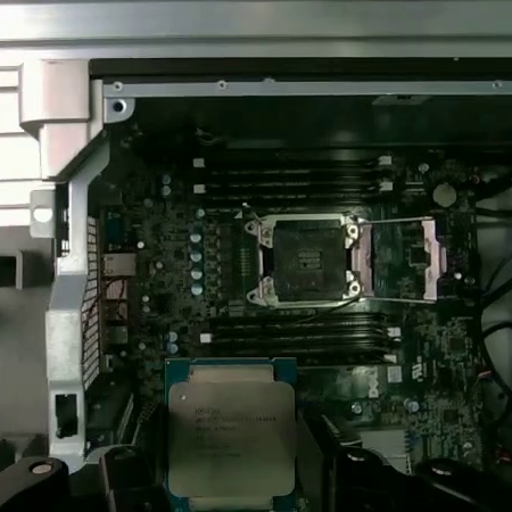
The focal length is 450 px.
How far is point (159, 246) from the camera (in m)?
0.366
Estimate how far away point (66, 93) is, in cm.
21.4
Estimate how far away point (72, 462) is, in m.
0.209
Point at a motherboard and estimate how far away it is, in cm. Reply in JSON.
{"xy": [328, 261], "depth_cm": 36.7}
